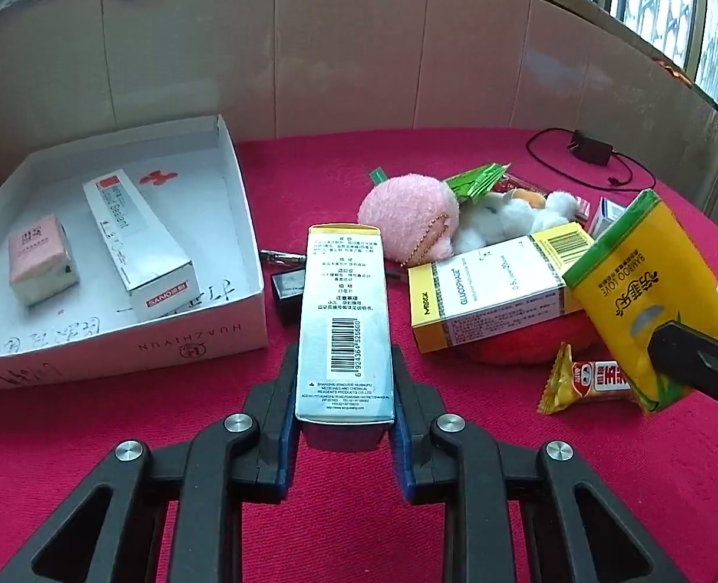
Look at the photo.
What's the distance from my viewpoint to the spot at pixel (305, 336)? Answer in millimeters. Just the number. 98
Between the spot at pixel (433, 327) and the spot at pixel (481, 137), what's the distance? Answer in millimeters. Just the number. 418
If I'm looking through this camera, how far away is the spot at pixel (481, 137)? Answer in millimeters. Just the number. 486
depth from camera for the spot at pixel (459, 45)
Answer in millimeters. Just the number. 413
